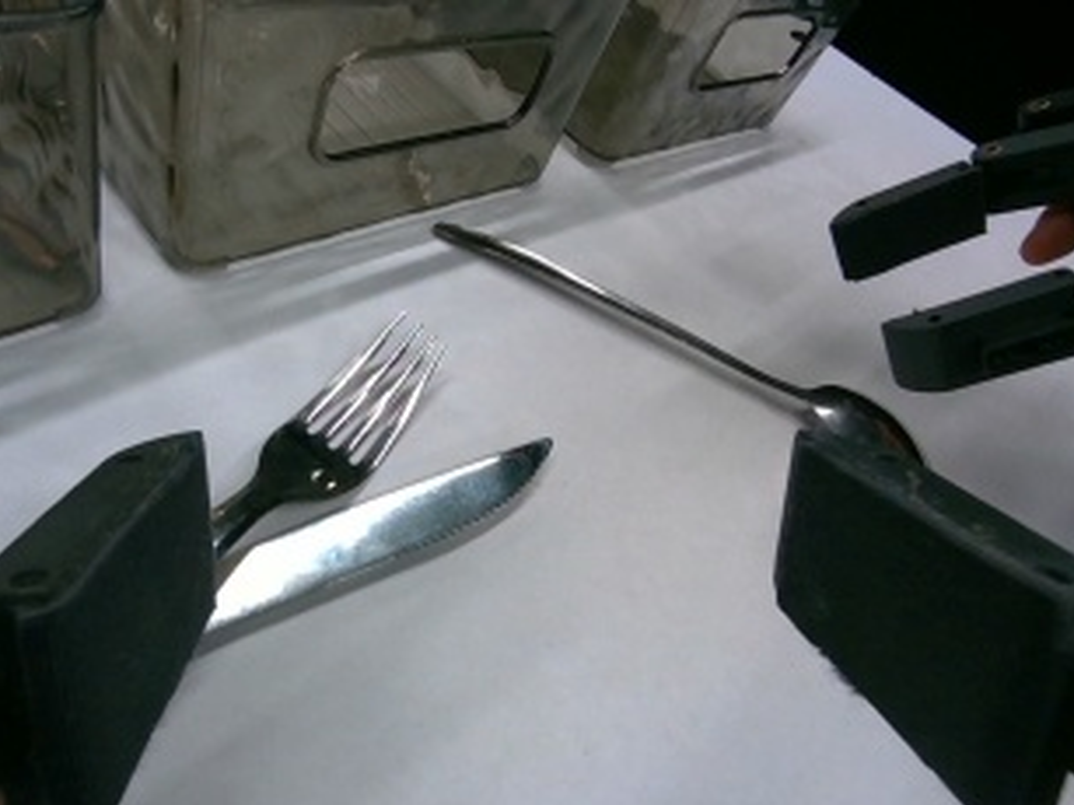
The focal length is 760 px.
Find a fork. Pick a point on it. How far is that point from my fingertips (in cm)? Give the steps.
Where the fingertips would meet: pixel (501, 471), depth ≈ 11.4 cm
Fork: pixel (334, 428), depth ≈ 19.0 cm
Forward = object depth − fingertip depth = 19.0 − 11.4 = 7.6 cm
Right of the fingertips ≈ -3.5 cm
Down from the fingertips ≈ -0.6 cm
Total distance = √(forward² + right² + down²) = √(7.6² + (-3.5)² + (-0.6)²) = 8.4 cm
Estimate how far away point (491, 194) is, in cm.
27.3
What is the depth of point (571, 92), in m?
0.253
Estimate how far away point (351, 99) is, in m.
0.192
